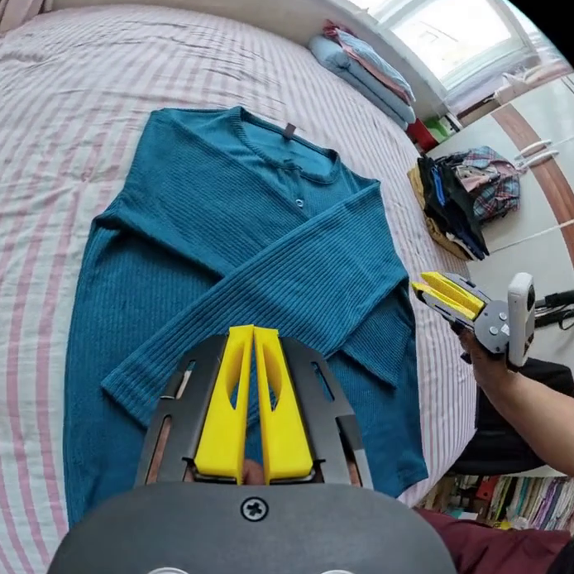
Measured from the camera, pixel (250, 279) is 10.9 inches away.
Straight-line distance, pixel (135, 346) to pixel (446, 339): 28.7 inches.
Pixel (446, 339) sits 22.8 inches from the camera.
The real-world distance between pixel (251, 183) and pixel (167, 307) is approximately 8.9 inches.
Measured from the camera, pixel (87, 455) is 4.9 inches away.
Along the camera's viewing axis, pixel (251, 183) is 13.4 inches out.
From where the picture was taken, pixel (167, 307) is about 8.8 inches away.
